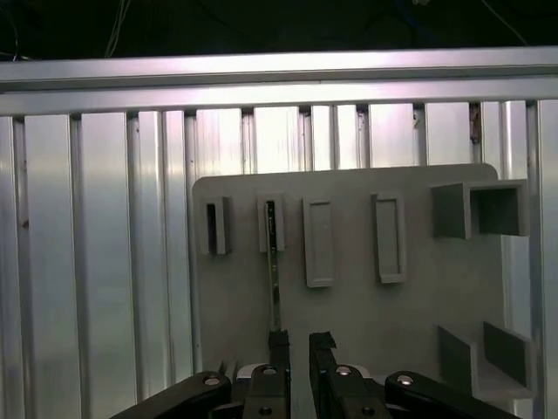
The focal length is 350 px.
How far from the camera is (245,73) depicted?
23.7cm

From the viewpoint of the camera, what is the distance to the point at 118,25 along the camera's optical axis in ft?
3.44

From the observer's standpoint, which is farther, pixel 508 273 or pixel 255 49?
pixel 255 49

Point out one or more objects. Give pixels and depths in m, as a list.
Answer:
- small grey slotted holder (262, 227): 0.218 m
- open-sided grey box (449, 209): 0.209 m
- flat grey plastic fixture plate (349, 323): 0.231 m
- ribbed aluminium table (96, 262): 0.238 m

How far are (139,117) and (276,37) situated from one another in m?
0.94

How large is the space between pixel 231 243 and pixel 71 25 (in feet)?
3.88

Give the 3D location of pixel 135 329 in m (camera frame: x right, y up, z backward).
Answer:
(-0.100, -0.081, -0.239)

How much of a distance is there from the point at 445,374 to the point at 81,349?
0.816 ft

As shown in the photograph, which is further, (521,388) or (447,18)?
(447,18)

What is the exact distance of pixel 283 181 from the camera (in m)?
0.23

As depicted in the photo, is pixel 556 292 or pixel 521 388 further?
pixel 556 292

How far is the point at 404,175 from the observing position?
231 millimetres

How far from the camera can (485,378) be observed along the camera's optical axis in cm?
20.8

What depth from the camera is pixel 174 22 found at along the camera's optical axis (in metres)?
1.05

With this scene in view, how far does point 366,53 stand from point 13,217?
0.891 feet

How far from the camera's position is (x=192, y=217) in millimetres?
239

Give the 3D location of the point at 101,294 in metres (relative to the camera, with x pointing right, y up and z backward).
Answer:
(-0.123, -0.056, -0.238)

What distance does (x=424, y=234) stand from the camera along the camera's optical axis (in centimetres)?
23.2
